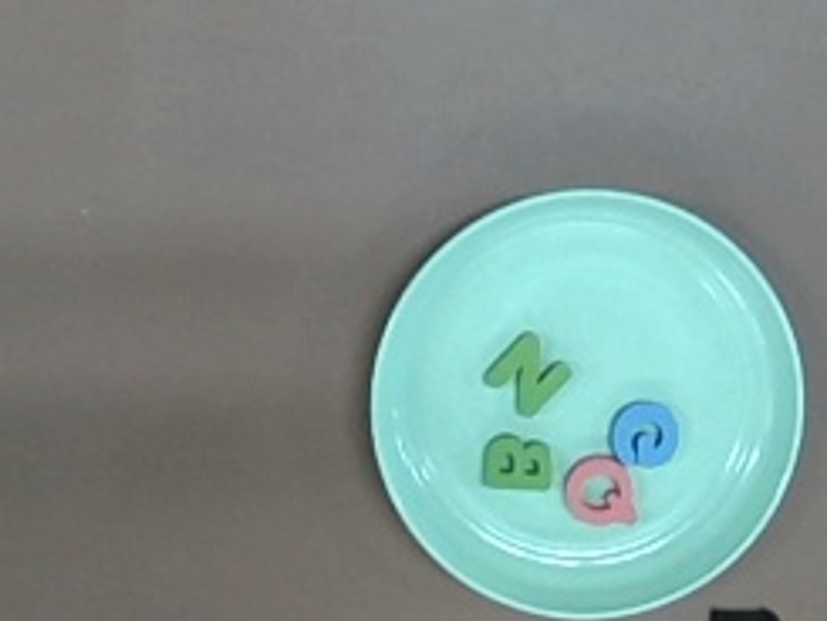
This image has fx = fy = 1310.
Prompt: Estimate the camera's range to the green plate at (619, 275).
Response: Approximately 61.0 cm.

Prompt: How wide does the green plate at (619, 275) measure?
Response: Close to 19.9 cm.

